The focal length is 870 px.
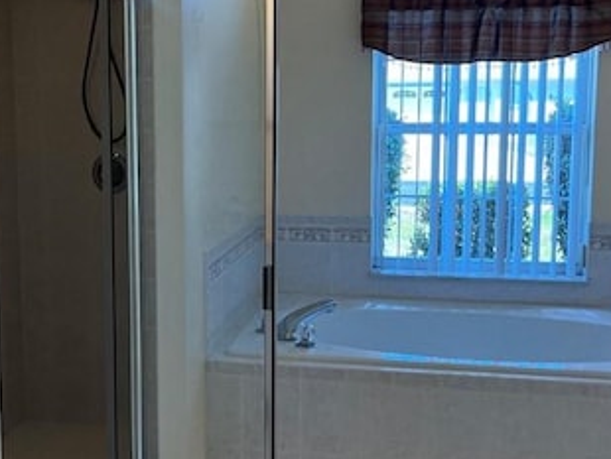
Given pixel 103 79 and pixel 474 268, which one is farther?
pixel 474 268

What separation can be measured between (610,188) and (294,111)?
149 centimetres

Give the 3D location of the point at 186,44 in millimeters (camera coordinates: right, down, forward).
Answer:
(-402, -626, 2909)

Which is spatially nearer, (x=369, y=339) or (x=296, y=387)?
(x=296, y=387)

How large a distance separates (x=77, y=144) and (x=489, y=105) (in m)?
1.91

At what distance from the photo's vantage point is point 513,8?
404cm

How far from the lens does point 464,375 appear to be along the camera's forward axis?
10.7 feet

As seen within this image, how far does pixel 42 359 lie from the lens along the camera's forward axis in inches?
158

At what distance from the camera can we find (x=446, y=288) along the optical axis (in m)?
4.33

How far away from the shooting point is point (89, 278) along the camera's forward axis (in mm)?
3913

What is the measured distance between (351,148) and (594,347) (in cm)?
140

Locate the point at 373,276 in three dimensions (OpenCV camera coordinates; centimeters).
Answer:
(33, 23, 437)

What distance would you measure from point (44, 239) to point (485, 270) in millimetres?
2095

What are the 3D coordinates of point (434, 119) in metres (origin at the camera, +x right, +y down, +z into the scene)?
(0.60, -0.53, 4.25)

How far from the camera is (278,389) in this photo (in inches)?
131

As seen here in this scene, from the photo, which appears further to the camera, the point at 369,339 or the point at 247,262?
the point at 369,339

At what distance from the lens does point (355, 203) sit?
434cm

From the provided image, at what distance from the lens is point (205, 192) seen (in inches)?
120

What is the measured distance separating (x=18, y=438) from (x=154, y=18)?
6.92 feet

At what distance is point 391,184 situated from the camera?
434 centimetres

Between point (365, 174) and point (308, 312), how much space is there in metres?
0.84
